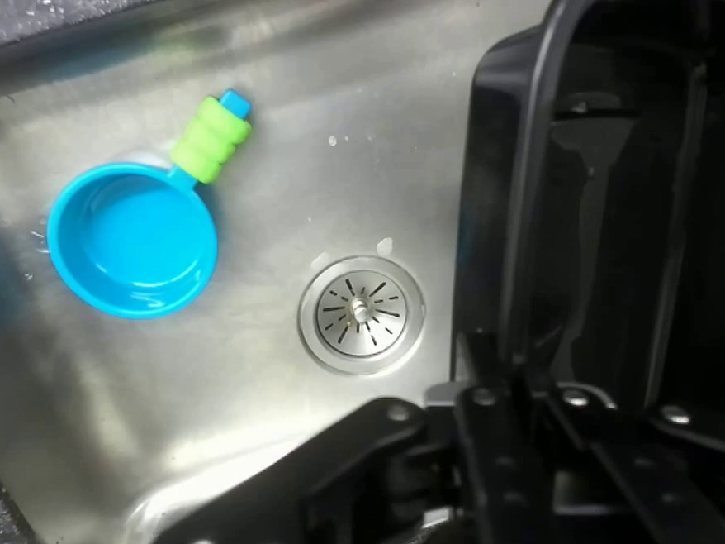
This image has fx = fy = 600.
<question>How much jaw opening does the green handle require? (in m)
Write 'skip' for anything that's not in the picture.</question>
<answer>0.034 m</answer>
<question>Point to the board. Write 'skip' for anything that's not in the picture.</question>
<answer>skip</answer>
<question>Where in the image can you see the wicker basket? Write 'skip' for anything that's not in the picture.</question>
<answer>skip</answer>
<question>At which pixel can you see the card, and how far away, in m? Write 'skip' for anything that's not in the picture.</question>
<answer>skip</answer>
